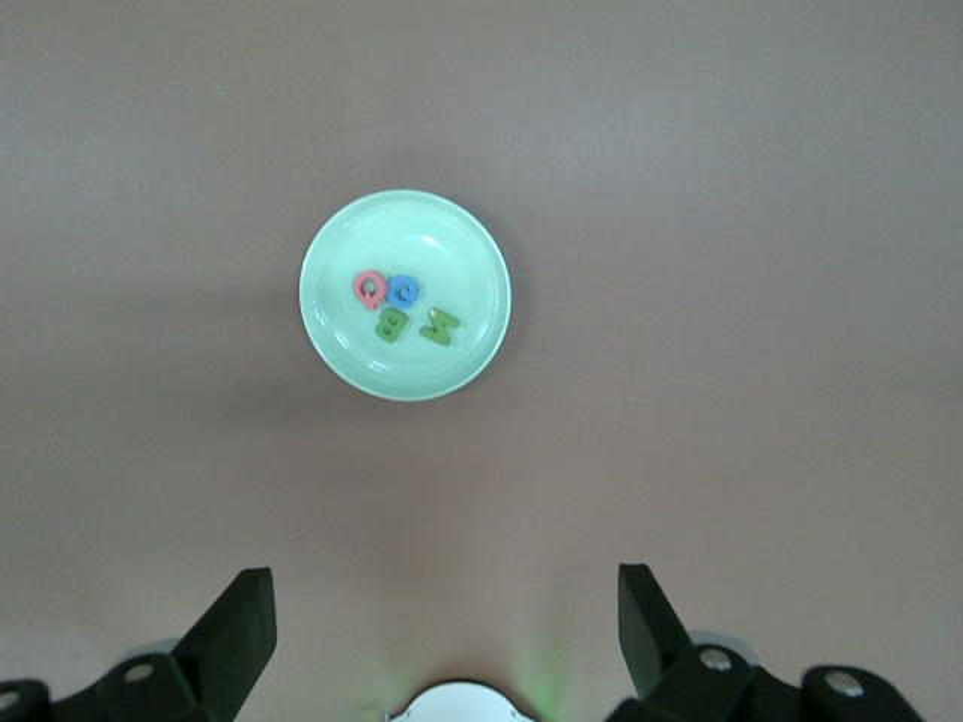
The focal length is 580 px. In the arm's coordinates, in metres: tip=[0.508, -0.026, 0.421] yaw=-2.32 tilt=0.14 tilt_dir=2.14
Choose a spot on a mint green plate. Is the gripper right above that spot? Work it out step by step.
Mint green plate: pixel (413, 233)
Going straight down, the gripper lands at: (484, 316)
Offset right in the picture ≈ -0.066 m
Offset up in the picture ≈ 0.079 m
Picture right, in the arm's axes = (cos(yaw), sin(yaw)) = (cos(-2.32), sin(-2.32)) = (-0.681, -0.732)
Picture up, in the arm's axes = (-sin(yaw), cos(yaw)) = (0.732, -0.681)
Move = offset right × picture right + offset up × picture up = -0.066 × (-0.681, -0.732) + 0.079 × (0.732, -0.681) = (0.103, -0.005) m
Goal = tip + move = (0.508, -0.026) + (0.103, -0.005) = (0.611, -0.031) m
Distance to move = √(0.103² + (-0.005)²) = 0.103 m
Lined up (within 0.02 m)? 0.103 ≥ 0.02, so no
